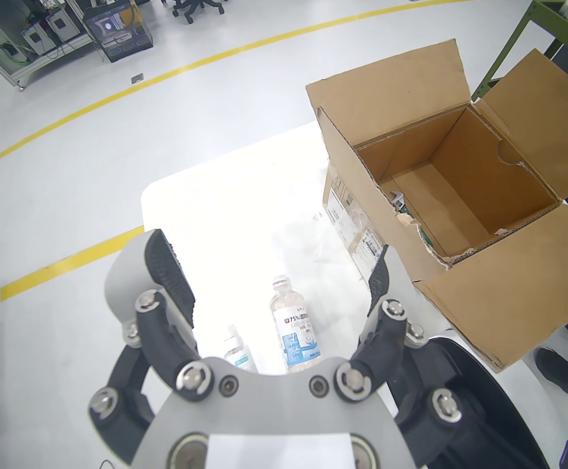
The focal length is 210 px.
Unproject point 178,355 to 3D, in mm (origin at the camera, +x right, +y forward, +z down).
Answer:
(-32, 69, 39)

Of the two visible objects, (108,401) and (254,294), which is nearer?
(108,401)

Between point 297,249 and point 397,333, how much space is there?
358 millimetres

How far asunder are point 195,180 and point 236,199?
0.391 ft

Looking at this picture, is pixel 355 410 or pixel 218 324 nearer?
pixel 355 410

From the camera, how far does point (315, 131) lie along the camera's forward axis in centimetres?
52.2

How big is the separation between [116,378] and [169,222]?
0.446 meters

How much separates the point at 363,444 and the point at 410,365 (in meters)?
0.044

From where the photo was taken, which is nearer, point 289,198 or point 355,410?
point 355,410

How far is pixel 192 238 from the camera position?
17.99 inches

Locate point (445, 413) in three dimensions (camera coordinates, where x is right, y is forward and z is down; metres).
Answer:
(0.053, 0.060, 0.055)

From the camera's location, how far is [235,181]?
19.48 inches

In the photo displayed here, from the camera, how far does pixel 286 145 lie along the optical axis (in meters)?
0.517

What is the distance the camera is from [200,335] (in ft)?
1.289

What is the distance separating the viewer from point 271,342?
38.1 cm

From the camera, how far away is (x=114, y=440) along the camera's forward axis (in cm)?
5.8

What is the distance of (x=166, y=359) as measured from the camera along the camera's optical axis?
0.067m

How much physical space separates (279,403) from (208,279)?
1.303ft

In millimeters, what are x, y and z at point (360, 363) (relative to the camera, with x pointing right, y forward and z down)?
(27, 65, 40)

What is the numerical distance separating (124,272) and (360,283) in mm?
390

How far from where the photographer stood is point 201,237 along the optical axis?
17.96 inches
